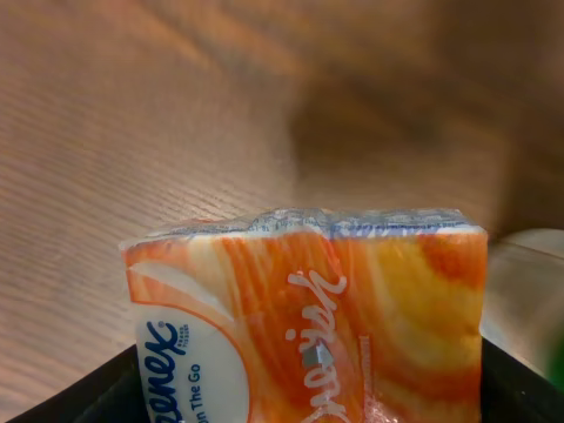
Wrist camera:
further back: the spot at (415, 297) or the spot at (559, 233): The spot at (559, 233).
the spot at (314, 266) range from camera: 6.3 centimeters.
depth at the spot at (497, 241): 16.0 centimeters.
